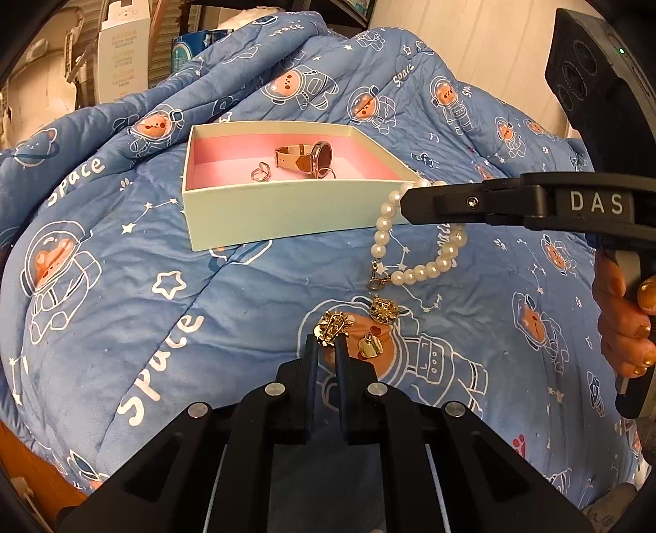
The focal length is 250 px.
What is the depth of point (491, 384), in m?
0.132
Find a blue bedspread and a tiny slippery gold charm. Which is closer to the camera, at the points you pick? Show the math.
Blue bedspread: pixel (121, 326), depth ~ 10.5 cm
Tiny slippery gold charm: pixel (335, 322), depth ~ 13.5 cm
Compare the depths: 10.5 < 13.5
Closer to the camera: blue bedspread
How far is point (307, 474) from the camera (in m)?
0.084
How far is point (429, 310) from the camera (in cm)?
17.0
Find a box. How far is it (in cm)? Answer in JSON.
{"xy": [228, 208], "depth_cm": 14.6}
